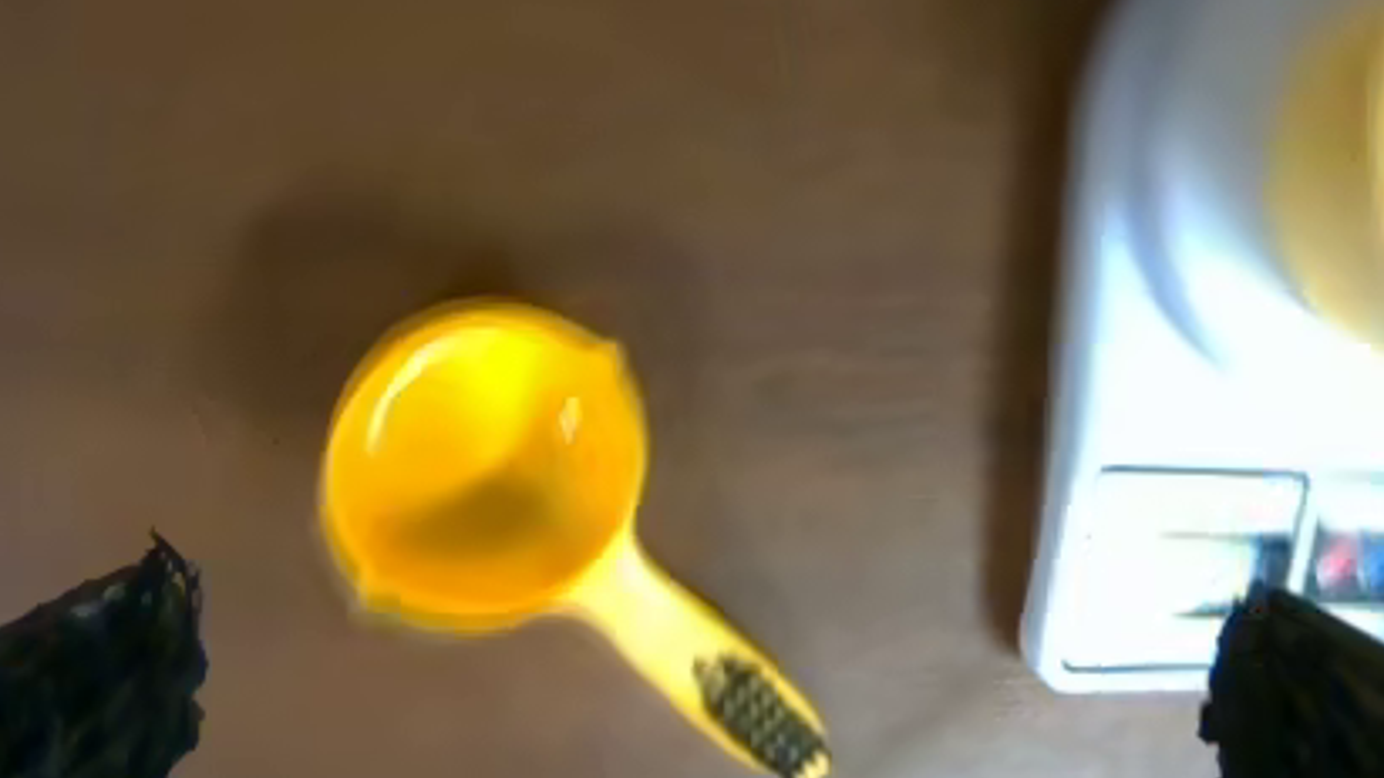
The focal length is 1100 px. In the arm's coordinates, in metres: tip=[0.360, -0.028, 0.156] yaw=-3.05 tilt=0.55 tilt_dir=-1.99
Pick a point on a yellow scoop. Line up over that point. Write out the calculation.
Yellow scoop: pixel (489, 439)
Where the gripper would land: (520, 409)
Offset right in the image ≈ -0.006 m
Offset up in the image ≈ -0.008 m
Image right, in the arm's axes = (cos(yaw), sin(yaw)) = (cos(-3.05), sin(-3.05)) = (-0.996, -0.091)
Image up, in the arm's axes = (-sin(yaw), cos(yaw)) = (0.091, -0.996)
Move = offset right × image right + offset up × image up = -0.006 × (-0.996, -0.091) + (-0.008) × (0.091, -0.996) = (0.005, 0.009) m
Target = tip + move = (0.360, -0.028) + (0.005, 0.009) = (0.365, -0.019) m
Length of the move = √(0.005² + 0.009²) = 0.010 m
Lined up before moving (within 0.02 m)? 0.010 < 0.02, so yes
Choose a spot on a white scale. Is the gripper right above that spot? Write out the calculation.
White scale: pixel (1267, 452)
Where the gripper would land: (520, 409)
Offset right in the image ≈ 0.197 m
Offset up in the image ≈ -0.016 m
Image right, in the arm's axes = (cos(yaw), sin(yaw)) = (cos(-3.05), sin(-3.05)) = (-0.996, -0.091)
Image up, in the arm's axes = (-sin(yaw), cos(yaw)) = (0.091, -0.996)
Move = offset right × image right + offset up × image up = 0.197 × (-0.996, -0.091) + (-0.016) × (0.091, -0.996) = (-0.198, -0.002) m
Target = tip + move = (0.360, -0.028) + (-0.198, -0.002) = (0.162, -0.030) m
Length of the move = √((-0.198)² + (-0.002)²) = 0.198 m
Lined up (within 0.02 m)? 0.198 ≥ 0.02, so no
